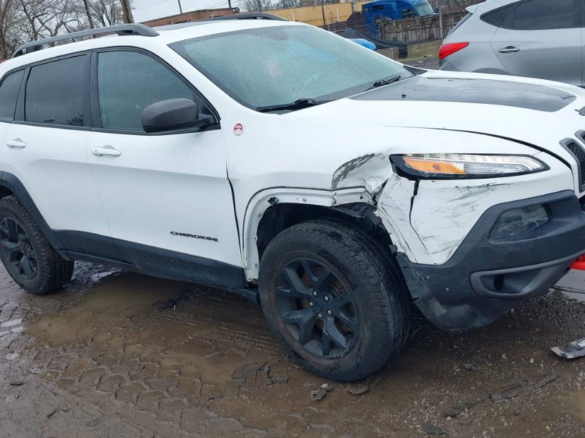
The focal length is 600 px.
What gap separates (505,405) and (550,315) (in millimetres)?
861

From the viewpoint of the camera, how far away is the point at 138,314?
14.5 ft

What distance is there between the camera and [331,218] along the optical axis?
9.59 feet

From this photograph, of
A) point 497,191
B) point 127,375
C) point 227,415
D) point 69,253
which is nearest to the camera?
point 497,191

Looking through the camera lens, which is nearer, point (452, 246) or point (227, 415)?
point (452, 246)

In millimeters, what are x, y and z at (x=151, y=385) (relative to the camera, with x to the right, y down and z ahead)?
(-793, 937, 3419)

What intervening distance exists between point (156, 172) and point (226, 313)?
3.94ft

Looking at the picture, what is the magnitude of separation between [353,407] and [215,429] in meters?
0.67

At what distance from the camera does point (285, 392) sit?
3.12 m

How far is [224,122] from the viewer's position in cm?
312

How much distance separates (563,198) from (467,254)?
46 cm

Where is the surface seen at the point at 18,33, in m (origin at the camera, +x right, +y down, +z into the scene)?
(-15.82, -10.70, 35.08)

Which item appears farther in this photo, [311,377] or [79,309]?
[79,309]

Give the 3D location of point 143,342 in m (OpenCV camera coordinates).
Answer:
(-0.97, 0.80, 3.95)

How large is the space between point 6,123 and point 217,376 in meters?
2.64

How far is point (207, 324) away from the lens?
402 cm

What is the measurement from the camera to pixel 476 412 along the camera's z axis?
270cm

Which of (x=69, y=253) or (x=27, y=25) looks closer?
(x=69, y=253)

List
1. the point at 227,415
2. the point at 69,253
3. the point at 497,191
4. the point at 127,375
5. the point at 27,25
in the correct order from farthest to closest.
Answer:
the point at 27,25 > the point at 69,253 > the point at 127,375 > the point at 227,415 > the point at 497,191

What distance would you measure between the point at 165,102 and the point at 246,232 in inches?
30.5

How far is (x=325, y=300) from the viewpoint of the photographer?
2.96 m

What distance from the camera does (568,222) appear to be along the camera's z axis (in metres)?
2.48

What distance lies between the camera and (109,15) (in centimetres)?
5324
